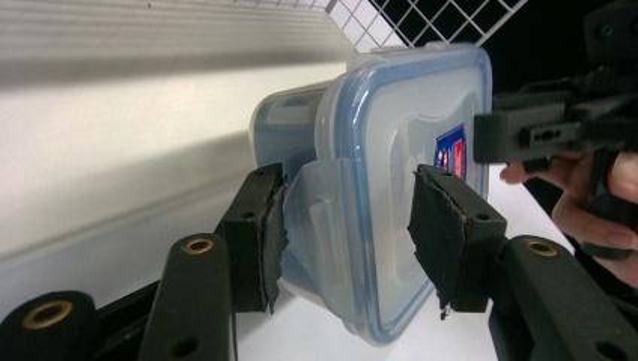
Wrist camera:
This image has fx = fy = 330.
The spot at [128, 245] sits 15.6 centimetres from the camera.
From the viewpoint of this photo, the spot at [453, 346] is 23.2 centimetres away.
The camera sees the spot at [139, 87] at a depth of 18.7 centimetres.
